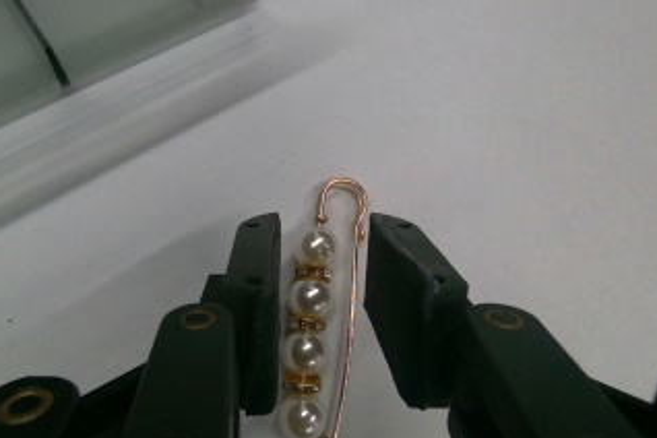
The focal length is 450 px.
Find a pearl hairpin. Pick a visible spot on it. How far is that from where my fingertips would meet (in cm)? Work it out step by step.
Where the fingertips would meet: at (333, 256), depth ≈ 11.2 cm
Pearl hairpin: at (304, 348), depth ≈ 11.4 cm
Forward = object depth − fingertip depth = 11.4 − 11.2 = 0.2 cm
Right of the fingertips ≈ -0.7 cm
Down from the fingertips ≈ 2.3 cm
Total distance = √(forward² + right² + down²) = √(0.2² + (-0.7)² + 2.3²) = 2.4 cm
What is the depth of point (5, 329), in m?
0.107
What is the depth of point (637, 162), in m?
0.154
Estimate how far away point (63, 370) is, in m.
0.108
